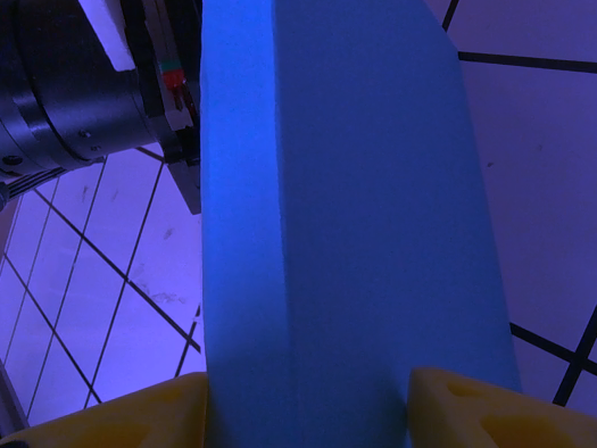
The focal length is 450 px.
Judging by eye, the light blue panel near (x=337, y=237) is 9 cm from the camera.
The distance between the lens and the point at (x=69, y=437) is 7 cm.
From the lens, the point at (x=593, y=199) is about 16 cm away.
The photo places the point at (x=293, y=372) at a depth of 7 cm.
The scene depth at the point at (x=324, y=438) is 7 cm.
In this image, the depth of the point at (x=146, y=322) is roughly 33 cm.
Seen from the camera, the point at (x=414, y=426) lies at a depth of 9 cm.
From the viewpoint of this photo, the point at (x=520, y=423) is 7 cm away.
